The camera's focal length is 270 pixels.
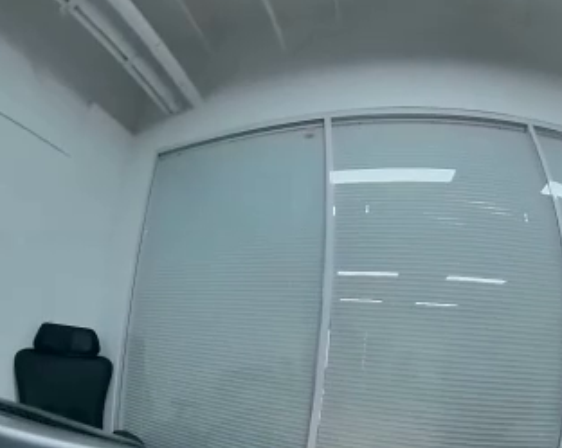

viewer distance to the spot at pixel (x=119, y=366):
46.6 in.
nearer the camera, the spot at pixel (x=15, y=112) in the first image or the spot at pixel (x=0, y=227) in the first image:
The spot at pixel (x=0, y=227) in the first image.
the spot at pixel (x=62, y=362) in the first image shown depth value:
37.4 in.
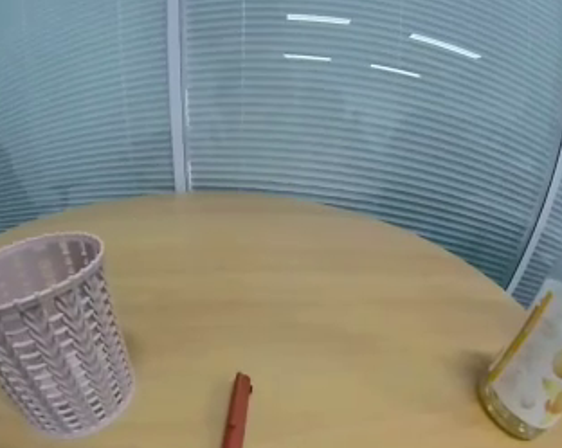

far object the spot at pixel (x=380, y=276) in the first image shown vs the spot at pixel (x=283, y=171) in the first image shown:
The spot at pixel (x=283, y=171) in the first image shown.
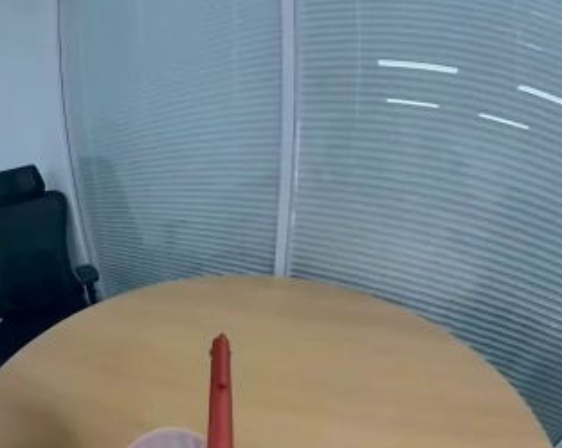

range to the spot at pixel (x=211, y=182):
35.8 in.
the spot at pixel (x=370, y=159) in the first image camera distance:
56.3 in.
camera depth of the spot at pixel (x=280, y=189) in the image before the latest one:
31.6 in.
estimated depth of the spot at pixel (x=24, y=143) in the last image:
43.1 in.
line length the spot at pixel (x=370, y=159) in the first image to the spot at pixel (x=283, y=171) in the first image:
17.1 in.
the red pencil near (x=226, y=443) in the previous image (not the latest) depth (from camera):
4.3 in.
